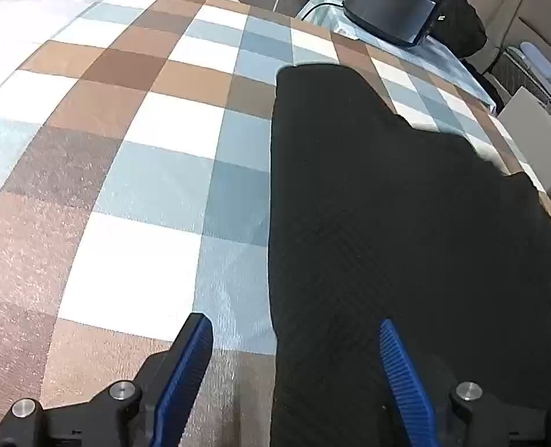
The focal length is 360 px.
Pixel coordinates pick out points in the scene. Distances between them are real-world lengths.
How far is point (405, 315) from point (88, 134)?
0.256 meters

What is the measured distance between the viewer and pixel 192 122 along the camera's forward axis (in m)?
0.287

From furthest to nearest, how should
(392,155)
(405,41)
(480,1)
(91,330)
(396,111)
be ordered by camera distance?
(480,1) > (405,41) > (396,111) > (392,155) > (91,330)

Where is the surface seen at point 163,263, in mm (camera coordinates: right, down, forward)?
(-66, 23, 201)

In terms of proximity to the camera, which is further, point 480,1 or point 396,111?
point 480,1

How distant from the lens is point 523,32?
7.460 ft

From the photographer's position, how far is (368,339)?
0.559 ft

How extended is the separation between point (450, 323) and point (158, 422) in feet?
0.654

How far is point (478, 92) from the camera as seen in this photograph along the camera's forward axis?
1070 mm

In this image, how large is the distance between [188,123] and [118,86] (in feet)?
0.271

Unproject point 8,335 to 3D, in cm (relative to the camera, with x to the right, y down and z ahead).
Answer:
(-14.0, 5.6, 14.0)

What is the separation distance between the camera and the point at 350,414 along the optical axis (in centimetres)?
13.9

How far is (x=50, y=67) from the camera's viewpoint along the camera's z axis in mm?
273

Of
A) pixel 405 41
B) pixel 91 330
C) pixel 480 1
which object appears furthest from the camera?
pixel 480 1

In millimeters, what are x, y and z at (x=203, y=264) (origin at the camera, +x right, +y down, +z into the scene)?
(-43, 24, 210)

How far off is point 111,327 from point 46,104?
0.668 ft

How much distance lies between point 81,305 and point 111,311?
0.69 inches

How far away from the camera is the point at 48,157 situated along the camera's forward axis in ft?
0.704

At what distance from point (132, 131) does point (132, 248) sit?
0.108m

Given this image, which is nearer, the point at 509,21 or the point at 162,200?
the point at 162,200

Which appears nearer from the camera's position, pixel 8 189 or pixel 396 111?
pixel 8 189

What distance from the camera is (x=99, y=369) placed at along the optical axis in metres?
0.151

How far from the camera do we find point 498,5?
2.235 m
